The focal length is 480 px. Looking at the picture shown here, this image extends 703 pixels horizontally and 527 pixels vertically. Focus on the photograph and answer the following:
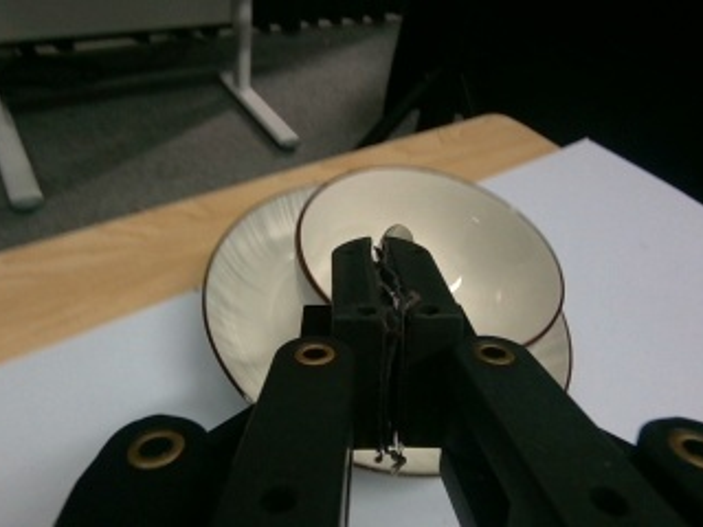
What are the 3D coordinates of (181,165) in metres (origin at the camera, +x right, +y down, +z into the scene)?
(-0.495, -0.283, 1.362)

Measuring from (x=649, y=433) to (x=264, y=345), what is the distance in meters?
0.182

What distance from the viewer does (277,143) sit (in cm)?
151.3

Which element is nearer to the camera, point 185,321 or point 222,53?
point 185,321

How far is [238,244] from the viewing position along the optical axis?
24.9 cm

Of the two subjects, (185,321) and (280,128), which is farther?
(280,128)

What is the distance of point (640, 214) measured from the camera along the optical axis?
391 millimetres

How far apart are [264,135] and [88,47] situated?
84.6cm

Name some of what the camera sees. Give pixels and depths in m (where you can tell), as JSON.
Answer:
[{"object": "spoon", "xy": [398, 233]}, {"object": "bowl", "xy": [493, 249], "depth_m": 0.234}]

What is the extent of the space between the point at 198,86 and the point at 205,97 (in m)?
0.086

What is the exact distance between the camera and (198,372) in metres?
0.224

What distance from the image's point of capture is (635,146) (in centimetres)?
94.0

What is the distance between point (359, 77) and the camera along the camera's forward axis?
1.967 meters

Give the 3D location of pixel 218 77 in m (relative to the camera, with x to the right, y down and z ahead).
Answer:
(-0.501, -0.697, 1.767)

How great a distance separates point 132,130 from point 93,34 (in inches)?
11.15

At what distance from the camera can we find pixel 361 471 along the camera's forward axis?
0.665ft

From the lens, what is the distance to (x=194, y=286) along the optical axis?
0.282 metres

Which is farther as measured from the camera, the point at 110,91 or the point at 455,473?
the point at 110,91
